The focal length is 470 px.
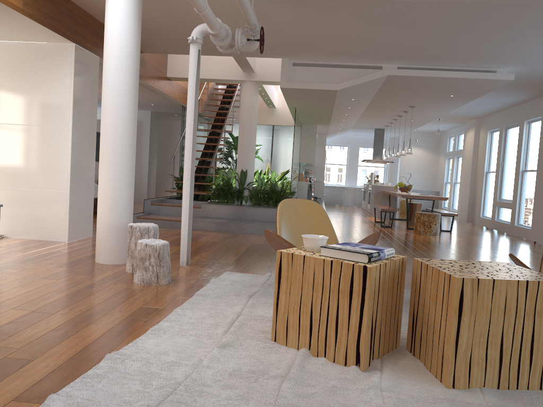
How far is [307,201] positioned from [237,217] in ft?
12.9

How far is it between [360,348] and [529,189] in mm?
8456

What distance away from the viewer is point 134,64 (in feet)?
14.3

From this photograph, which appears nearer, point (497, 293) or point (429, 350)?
point (497, 293)

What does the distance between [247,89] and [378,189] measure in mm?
5178

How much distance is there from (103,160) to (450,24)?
13.0ft

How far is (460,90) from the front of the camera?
7.86 metres

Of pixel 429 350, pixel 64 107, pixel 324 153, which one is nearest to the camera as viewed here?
pixel 429 350

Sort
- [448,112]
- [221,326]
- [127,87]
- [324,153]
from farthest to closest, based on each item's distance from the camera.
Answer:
[324,153] > [448,112] > [127,87] > [221,326]

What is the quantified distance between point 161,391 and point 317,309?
873 mm

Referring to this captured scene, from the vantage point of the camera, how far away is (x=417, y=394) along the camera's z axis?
6.72ft

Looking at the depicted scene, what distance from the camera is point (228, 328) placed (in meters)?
2.74

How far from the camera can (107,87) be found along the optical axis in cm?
431

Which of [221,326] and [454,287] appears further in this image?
[221,326]

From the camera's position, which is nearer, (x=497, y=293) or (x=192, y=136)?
(x=497, y=293)

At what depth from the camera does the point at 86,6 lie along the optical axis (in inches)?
211

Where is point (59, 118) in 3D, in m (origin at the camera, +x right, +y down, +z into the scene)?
(-2.43, -0.98, 5.39)

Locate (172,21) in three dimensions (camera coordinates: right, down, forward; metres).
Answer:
(-1.21, -2.21, 5.72)

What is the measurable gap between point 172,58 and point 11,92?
3516 millimetres

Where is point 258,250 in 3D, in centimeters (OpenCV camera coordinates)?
(-16, 57, 569)

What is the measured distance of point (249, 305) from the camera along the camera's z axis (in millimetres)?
3245

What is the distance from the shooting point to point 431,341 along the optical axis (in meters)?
2.32

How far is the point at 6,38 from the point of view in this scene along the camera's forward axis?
530cm
